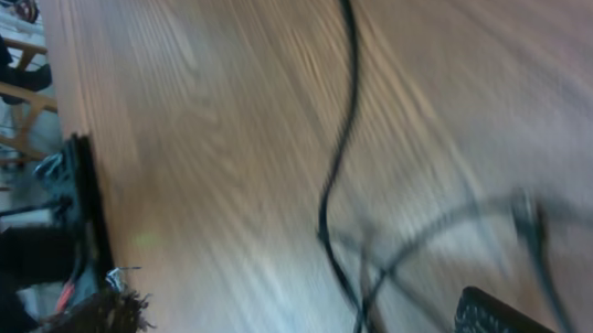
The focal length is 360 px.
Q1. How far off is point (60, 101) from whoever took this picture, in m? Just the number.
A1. 0.530

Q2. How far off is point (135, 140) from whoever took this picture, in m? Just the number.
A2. 0.412

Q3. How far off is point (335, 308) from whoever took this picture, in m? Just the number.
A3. 0.252

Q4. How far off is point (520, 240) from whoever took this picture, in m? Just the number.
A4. 0.198

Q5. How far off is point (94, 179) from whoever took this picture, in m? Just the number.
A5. 0.445

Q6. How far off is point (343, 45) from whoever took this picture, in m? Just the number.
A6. 0.278

